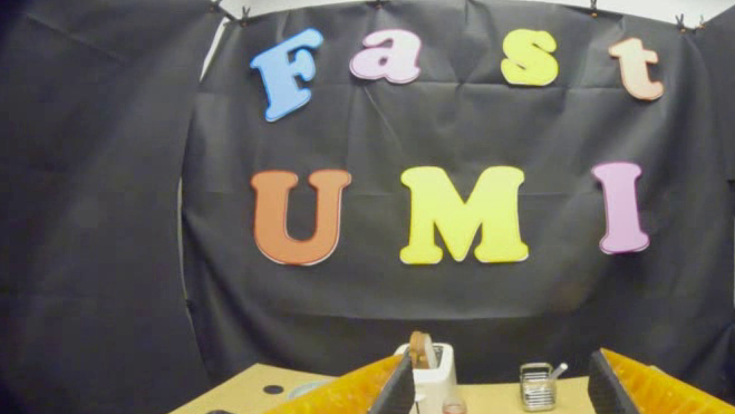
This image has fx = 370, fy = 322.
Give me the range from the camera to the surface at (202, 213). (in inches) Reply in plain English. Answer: The z-distance from the camera to the surface at (202, 213) is 45.2 inches.
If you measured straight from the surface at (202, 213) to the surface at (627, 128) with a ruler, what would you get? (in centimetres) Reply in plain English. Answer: The real-world distance between the surface at (202, 213) and the surface at (627, 128) is approximately 138.5 centimetres.
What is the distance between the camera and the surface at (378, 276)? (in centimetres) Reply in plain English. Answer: The surface at (378, 276) has a depth from the camera of 97.5 centimetres.
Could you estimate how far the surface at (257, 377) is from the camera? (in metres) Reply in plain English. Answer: The distance between the lens and the surface at (257, 377) is 0.874 metres.
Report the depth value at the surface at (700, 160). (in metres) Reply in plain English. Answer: Measured from the camera, the surface at (700, 160) is 0.764 metres away.
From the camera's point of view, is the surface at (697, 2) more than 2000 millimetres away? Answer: no
